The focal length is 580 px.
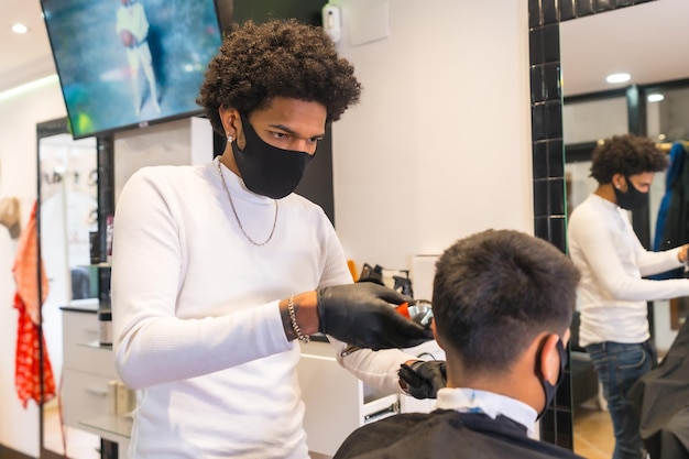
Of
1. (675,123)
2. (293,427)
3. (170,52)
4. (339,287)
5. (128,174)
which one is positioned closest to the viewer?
(339,287)

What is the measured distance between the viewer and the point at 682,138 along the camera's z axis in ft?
5.84

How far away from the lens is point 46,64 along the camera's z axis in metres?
3.64

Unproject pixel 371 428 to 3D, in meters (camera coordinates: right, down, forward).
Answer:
(0.05, 0.38, 1.10)

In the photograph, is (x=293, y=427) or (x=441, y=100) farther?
(x=441, y=100)

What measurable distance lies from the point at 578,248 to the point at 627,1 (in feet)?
2.66

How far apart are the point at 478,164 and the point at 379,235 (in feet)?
1.74

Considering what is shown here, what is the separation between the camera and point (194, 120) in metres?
2.29

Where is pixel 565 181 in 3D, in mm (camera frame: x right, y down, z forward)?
(747, -164, 1968)

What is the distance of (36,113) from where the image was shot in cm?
383

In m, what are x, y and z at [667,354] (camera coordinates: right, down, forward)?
(0.99, 0.38, 1.78)

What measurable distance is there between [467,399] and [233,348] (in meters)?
0.39

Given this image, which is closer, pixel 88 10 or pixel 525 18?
pixel 525 18

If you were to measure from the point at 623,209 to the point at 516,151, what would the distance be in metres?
0.41

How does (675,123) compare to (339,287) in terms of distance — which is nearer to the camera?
(339,287)

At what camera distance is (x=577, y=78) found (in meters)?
1.95

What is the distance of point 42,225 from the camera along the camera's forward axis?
374 cm

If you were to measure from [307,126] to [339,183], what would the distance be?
1446 millimetres

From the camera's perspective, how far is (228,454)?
3.45 ft

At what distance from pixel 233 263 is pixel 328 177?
1.51 meters

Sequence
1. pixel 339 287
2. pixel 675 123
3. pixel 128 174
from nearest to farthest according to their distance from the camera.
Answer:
pixel 339 287
pixel 675 123
pixel 128 174

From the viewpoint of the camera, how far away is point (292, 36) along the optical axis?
1195 millimetres

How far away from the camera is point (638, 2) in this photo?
1.86m
